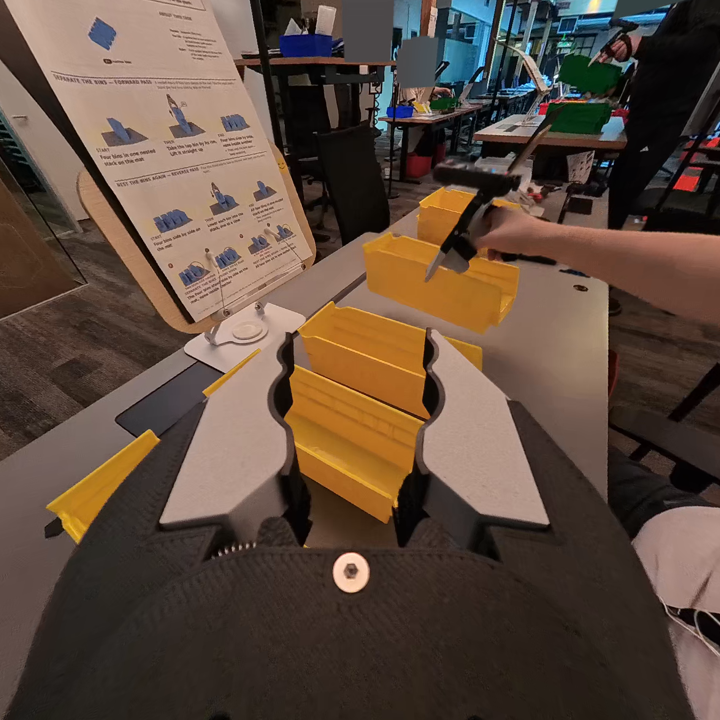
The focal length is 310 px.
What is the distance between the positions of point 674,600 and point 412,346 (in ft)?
1.454

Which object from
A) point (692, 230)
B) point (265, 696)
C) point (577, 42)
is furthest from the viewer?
point (577, 42)

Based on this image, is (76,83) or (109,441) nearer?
(76,83)

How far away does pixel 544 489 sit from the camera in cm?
6.6

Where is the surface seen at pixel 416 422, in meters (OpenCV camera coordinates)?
(0.069, 0.075, 0.373)

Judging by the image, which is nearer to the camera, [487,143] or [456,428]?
[456,428]

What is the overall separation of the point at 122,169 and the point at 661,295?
0.680 m

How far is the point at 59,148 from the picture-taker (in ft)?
9.693

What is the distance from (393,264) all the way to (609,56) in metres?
2.033

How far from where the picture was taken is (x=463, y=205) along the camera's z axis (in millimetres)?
1114

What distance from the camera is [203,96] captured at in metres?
0.447

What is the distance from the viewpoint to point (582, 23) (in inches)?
182.14

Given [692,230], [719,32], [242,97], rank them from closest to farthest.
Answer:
[242,97], [719,32], [692,230]

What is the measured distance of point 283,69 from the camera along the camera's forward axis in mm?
2107

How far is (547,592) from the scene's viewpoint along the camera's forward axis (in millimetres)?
51

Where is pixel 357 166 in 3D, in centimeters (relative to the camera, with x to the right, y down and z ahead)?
(-0.8, -79.2, 124.4)

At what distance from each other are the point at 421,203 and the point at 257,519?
111.3 centimetres

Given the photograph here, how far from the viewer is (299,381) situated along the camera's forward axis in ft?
1.477

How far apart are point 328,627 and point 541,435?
0.215 feet

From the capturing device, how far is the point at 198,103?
0.442 meters

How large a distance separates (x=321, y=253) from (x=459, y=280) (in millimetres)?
2302

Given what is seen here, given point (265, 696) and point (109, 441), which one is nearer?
point (265, 696)

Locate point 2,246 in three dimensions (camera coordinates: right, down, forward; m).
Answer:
(-2.155, -0.693, 1.854)
